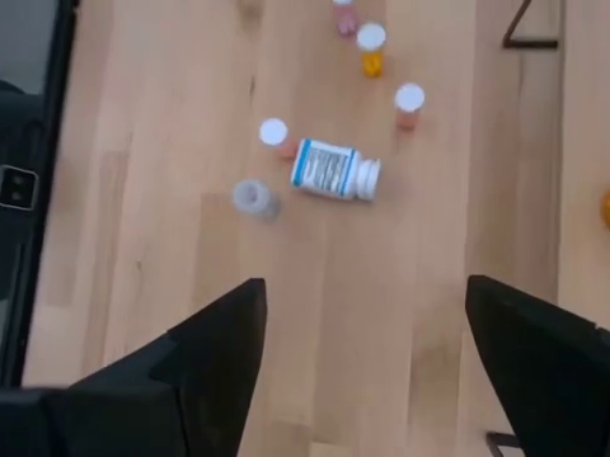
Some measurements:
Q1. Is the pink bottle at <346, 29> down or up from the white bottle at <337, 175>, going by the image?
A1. up

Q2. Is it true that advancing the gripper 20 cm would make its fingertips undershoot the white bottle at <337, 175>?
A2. yes

